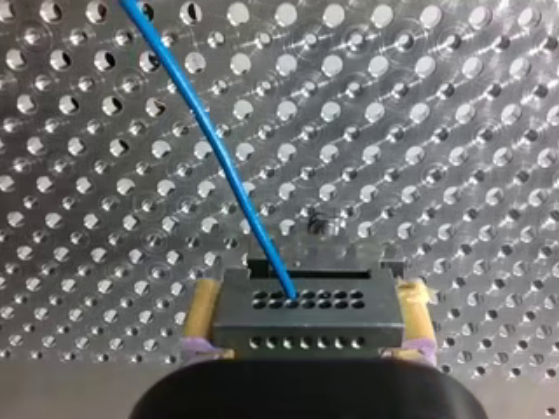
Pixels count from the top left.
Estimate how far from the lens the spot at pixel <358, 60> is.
0.226 m
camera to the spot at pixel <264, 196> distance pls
0.258 m
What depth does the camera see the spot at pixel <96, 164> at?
0.258 m
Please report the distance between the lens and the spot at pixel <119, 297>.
0.292 m
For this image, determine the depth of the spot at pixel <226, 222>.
0.266 m
